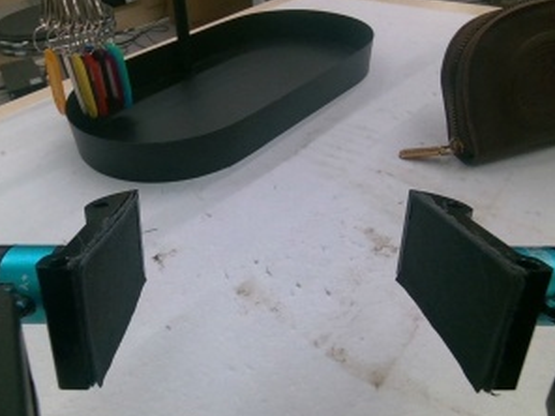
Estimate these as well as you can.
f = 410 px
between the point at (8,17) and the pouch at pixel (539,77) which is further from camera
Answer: point at (8,17)
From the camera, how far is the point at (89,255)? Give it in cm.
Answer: 7.3
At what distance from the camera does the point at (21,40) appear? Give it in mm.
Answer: 902
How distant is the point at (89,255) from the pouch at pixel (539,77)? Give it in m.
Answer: 0.279
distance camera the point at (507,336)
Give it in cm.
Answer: 7.8
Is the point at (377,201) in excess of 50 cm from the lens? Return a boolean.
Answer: False
